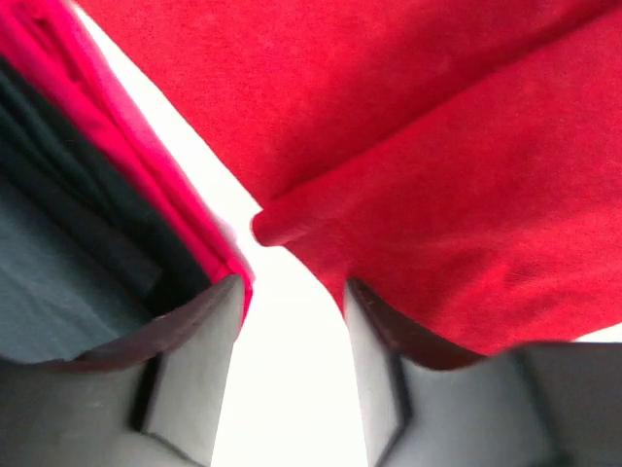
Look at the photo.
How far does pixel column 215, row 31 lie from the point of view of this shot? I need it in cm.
About 11.6 centimeters from the camera.
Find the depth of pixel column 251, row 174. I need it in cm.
13.8 centimeters, roughly.
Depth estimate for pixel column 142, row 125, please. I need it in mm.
Looks like 140 millimeters.
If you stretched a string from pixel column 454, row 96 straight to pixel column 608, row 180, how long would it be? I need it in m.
Looks like 0.048 meters.
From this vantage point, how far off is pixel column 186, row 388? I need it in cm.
9.8 centimeters.
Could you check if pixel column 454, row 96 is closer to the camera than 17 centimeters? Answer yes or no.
yes
